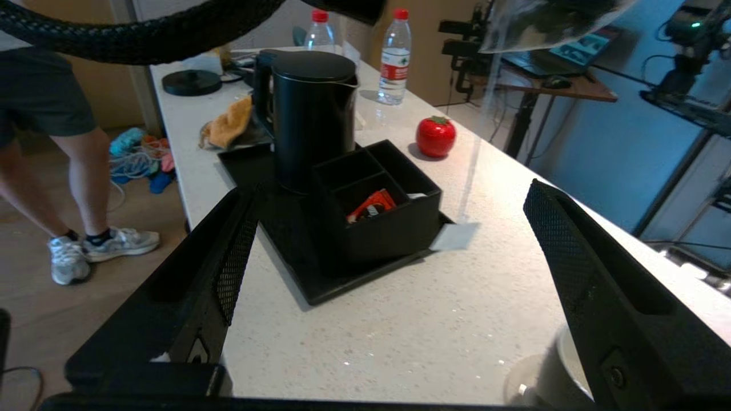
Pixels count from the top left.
Input: Give the depth of the small white square tag at (454,236) relative to the camera. Report lengths in inches.
Output: 20.9 inches
Input: depth of point (503,84)
Report lengths in inches.
Output: 50.6 inches
Input: Between point (651,77) and point (321,85), what's closest to the camera?
Output: point (321,85)
Input: Less than 40 inches between the lens and point (356,279)?
Output: yes
Input: Give me the depth of point (400,168). Report lengths in inches.
Output: 20.2 inches
